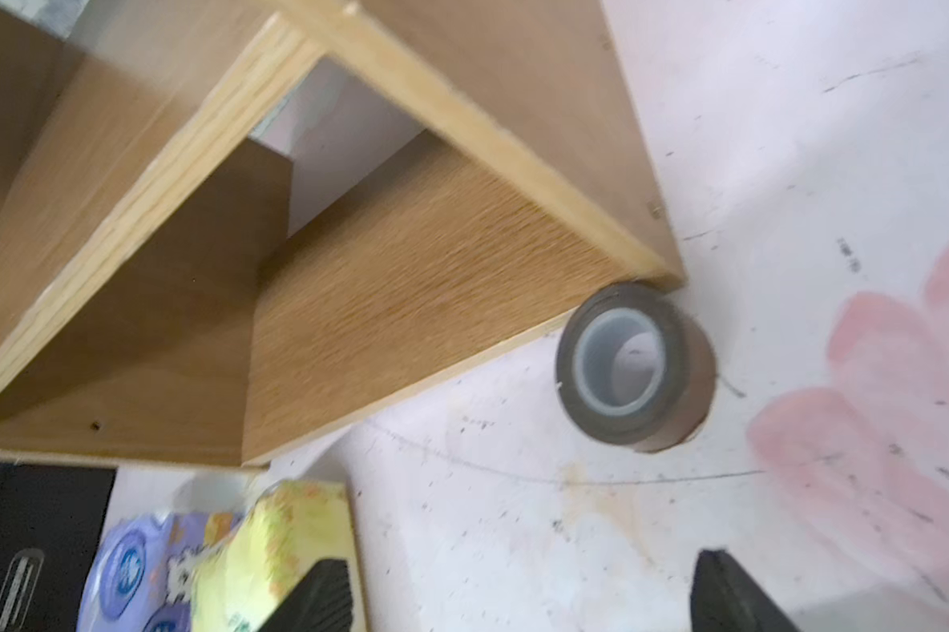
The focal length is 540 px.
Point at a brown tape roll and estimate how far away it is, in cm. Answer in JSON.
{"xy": [632, 356], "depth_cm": 22.2}
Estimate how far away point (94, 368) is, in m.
0.313
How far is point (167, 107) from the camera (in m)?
0.132
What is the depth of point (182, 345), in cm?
35.7
